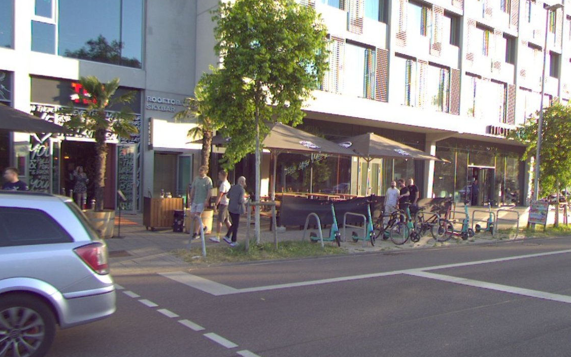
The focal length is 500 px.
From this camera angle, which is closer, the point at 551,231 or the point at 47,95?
the point at 47,95

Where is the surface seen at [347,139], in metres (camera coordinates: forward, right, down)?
(21.12, 2.63, -1.56)

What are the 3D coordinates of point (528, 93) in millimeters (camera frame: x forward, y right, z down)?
(31875, 15612, -5269)

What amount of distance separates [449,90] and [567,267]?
17.9m

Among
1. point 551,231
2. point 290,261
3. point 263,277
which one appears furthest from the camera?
point 551,231

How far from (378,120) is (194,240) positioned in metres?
14.0

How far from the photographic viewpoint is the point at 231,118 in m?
11.7

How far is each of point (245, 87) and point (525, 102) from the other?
82.7 feet

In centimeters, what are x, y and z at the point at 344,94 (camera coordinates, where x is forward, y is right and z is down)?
(2198, 258, -352)

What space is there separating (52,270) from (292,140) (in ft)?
42.1

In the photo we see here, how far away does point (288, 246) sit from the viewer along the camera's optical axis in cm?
1238

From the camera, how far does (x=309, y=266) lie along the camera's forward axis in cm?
1017

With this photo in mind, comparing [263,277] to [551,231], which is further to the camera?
[551,231]

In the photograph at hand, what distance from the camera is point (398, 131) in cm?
2751

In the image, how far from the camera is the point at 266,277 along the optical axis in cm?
880

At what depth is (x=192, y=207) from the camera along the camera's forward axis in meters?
13.7

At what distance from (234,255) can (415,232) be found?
7554 millimetres

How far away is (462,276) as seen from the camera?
906cm

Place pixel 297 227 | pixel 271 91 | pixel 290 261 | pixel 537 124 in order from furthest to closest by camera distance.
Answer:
pixel 537 124, pixel 297 227, pixel 271 91, pixel 290 261

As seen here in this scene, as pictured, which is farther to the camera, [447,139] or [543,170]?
[447,139]

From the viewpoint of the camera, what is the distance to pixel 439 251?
12.9 meters

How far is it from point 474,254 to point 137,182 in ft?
38.3

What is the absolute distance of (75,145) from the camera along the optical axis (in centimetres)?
2102
